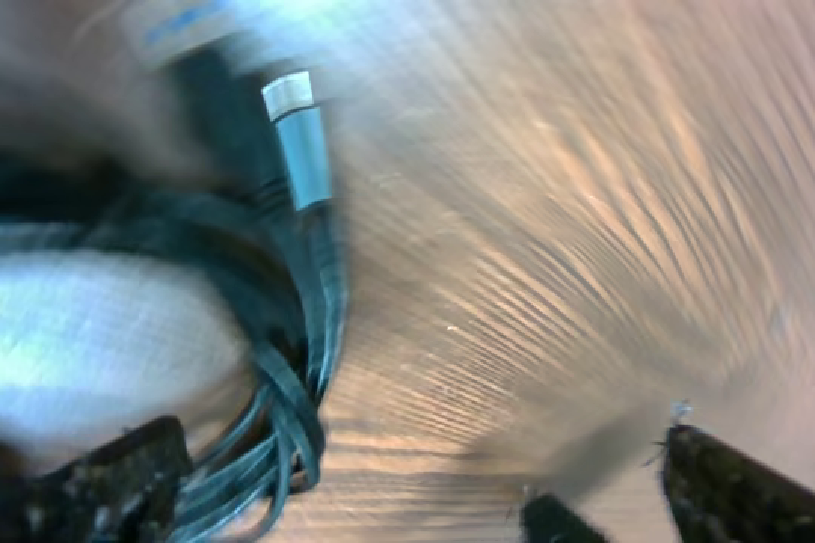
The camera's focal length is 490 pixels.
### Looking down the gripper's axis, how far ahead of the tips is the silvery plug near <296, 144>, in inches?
Around 2.1 in to go.

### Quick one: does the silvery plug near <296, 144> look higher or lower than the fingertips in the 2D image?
In the 2D image, the silvery plug near <296, 144> appears higher than the fingertips.

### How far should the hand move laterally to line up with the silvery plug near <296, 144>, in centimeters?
Something like 3.3 cm to the left.

